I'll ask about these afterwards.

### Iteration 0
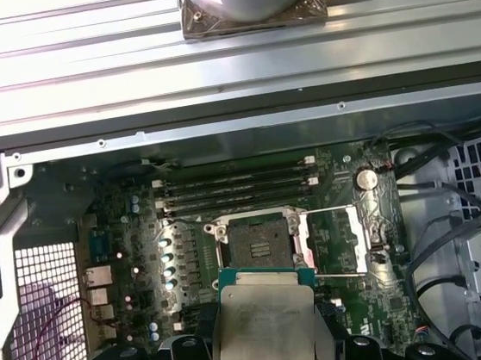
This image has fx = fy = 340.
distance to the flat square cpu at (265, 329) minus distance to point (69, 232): -14.5cm

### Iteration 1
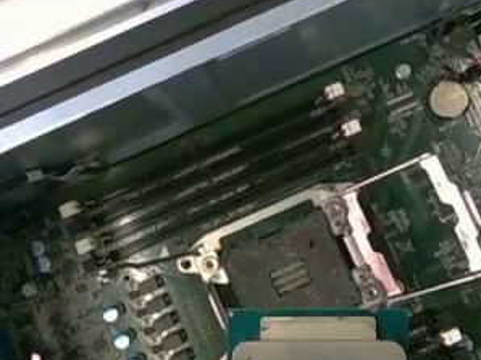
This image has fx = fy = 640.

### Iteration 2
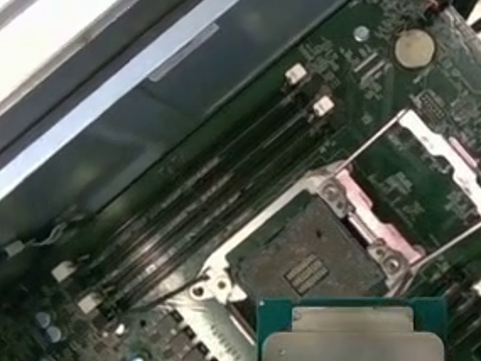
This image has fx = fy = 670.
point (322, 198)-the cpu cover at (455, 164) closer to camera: the cpu cover at (455, 164)
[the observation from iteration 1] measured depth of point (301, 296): 33.0cm
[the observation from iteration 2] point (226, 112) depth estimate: 34.0cm

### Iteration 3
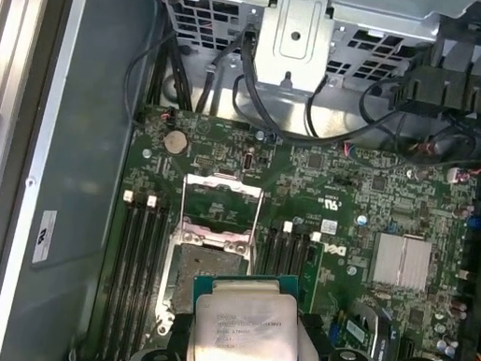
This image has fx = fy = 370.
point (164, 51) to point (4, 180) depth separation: 17.3cm
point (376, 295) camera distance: 31.9cm
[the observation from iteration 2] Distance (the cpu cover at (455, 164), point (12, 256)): 20.0cm
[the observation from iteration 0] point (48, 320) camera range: 25.1cm

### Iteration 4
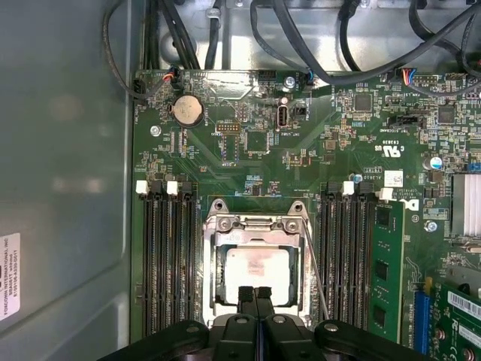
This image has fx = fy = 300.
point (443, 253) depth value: 20.6cm

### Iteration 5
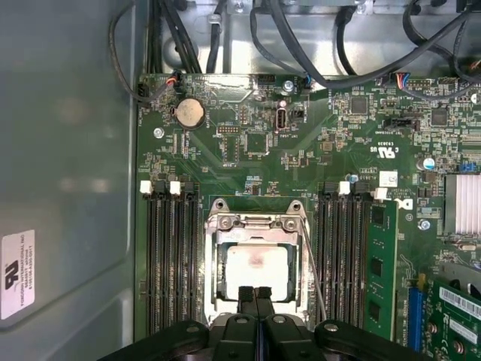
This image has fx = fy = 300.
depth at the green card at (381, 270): 19.2cm
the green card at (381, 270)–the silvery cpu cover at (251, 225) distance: 9.0cm
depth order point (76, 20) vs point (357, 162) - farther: point (357, 162)
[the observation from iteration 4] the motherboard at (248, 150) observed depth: 21.1cm
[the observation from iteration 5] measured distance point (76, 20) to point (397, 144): 21.3cm
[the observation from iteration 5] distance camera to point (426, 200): 21.4cm
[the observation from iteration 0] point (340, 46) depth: 36.8cm
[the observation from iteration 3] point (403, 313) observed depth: 31.8cm
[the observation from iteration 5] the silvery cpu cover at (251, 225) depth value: 21.3cm
